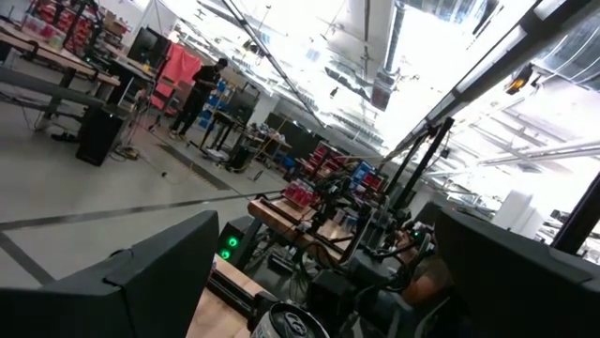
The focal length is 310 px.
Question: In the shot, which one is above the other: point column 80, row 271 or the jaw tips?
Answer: The jaw tips.

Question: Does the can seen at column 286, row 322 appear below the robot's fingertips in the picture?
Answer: Yes.

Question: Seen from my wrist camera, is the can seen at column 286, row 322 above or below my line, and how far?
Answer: Down by 14.7cm.

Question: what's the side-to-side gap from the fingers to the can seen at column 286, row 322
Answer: Left by 2.3cm.

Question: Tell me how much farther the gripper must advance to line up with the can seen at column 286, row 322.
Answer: Roughly 9.6cm.

